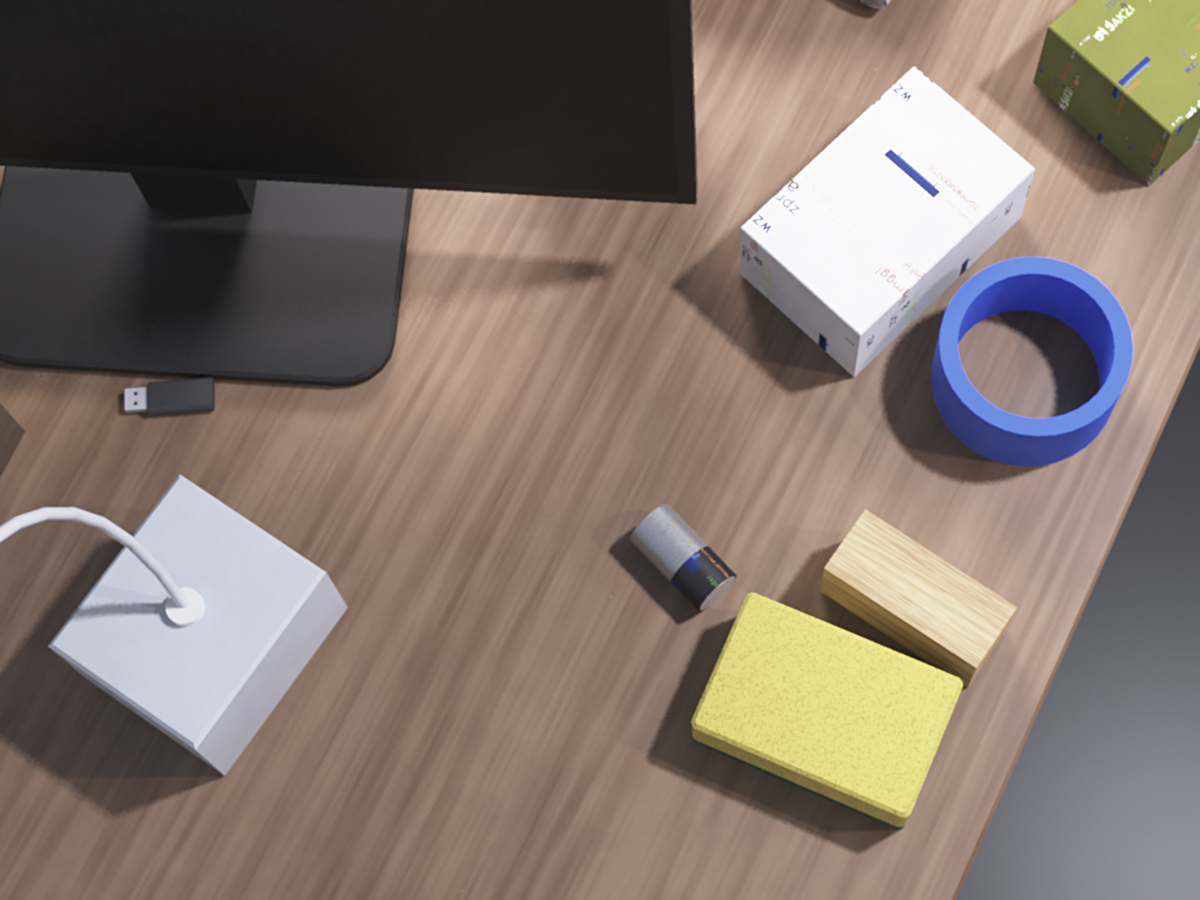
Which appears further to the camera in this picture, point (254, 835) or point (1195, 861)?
point (1195, 861)

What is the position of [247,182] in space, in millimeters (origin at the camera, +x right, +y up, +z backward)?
(-183, 139, -1194)

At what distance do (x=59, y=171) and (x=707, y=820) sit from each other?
48.5 centimetres

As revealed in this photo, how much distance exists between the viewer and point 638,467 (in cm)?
116.3

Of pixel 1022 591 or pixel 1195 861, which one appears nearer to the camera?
pixel 1022 591

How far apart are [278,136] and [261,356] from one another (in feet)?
0.447

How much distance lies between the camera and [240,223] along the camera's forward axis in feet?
3.959

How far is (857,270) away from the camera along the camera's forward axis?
3.695ft

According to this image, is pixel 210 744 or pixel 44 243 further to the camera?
pixel 44 243

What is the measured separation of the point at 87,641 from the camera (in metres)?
1.077

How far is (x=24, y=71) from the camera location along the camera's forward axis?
1.051 metres

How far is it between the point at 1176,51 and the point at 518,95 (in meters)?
0.350

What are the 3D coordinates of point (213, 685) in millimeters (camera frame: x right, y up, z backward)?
(-180, -109, -1067)

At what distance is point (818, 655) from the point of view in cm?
108.8

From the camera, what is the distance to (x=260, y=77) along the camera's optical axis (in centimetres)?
103.6

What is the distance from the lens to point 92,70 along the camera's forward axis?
1044 millimetres

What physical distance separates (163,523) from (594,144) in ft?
0.893

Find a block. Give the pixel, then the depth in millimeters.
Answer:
(916, 598), 1089 millimeters
